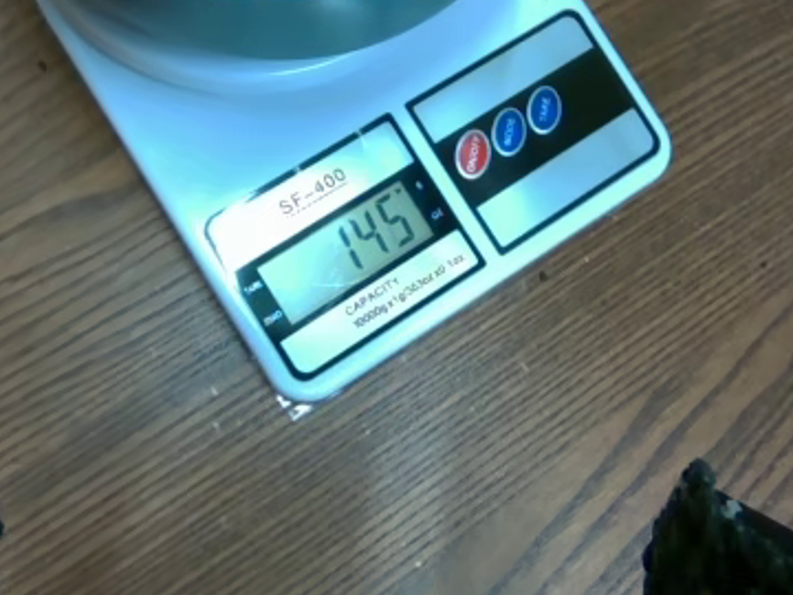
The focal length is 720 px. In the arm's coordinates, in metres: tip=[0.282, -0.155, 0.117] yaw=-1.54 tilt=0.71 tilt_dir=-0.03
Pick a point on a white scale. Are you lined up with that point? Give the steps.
White scale: pixel (368, 175)
Going straight down, the gripper lands at: (303, 479)
Error right in the image ≈ 0.018 m
Error up in the image ≈ 0.090 m
Image right, in the arm's axes = (cos(yaw), sin(yaw)) = (cos(-1.54), sin(-1.54)) = (0.031, -1.000)
Image up, in the arm's axes = (-sin(yaw), cos(yaw)) = (1.000, 0.031)
Move = error right × image right + error up × image up = 0.018 × (0.031, -1.000) + 0.090 × (1.000, 0.031) = (0.091, -0.015) m
Target = tip + move = (0.282, -0.155) + (0.091, -0.015) = (0.373, -0.170) m
Length of the move = √(0.091² + (-0.015)²) = 0.092 m
Lined up (within 0.02 m)? 0.092 ≥ 0.02, so no
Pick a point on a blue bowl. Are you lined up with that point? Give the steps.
Blue bowl: pixel (243, 18)
Going straight down, the gripper lands at: (303, 479)
Error right in the image ≈ -0.017 m
Error up in the image ≈ 0.099 m
Image right, in the arm's axes = (cos(yaw), sin(yaw)) = (cos(-1.54), sin(-1.54)) = (0.031, -1.000)
Image up, in the arm's axes = (-sin(yaw), cos(yaw)) = (1.000, 0.031)
Move = error right × image right + error up × image up = -0.017 × (0.031, -1.000) + 0.099 × (1.000, 0.031) = (0.098, 0.020) m
Target = tip + move = (0.282, -0.155) + (0.098, 0.020) = (0.380, -0.135) m
Length of the move = √(0.098² + 0.020²) = 0.100 m
Lined up (within 0.02 m)? 0.100 ≥ 0.02, so no
